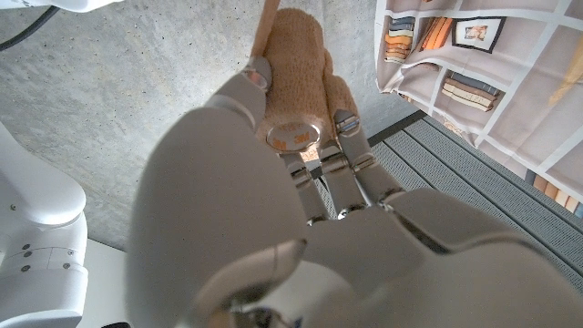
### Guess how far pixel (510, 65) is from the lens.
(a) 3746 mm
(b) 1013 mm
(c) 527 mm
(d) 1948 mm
c

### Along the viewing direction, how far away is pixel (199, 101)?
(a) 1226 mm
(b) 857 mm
b

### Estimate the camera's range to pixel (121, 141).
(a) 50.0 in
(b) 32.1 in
b

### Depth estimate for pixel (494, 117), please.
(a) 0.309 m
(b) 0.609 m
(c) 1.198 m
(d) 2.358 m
b

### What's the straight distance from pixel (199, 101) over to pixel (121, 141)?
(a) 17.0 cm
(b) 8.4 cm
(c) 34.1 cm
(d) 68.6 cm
c

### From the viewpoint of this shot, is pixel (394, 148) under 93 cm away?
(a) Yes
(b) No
b

